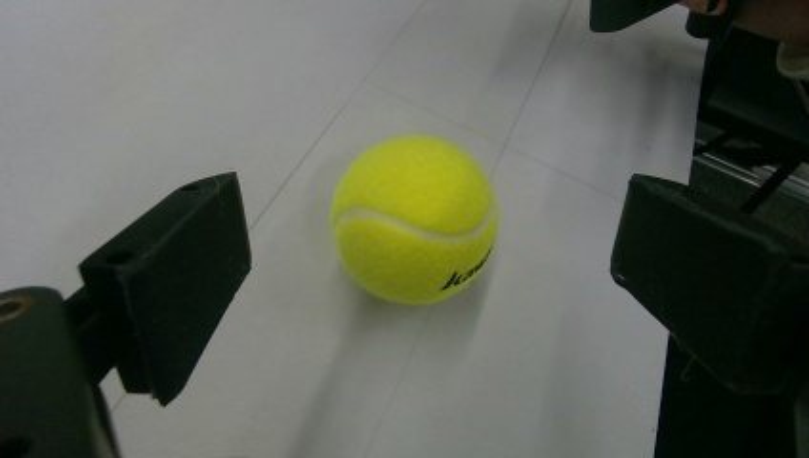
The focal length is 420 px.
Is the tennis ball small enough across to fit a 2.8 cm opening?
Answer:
Nope.
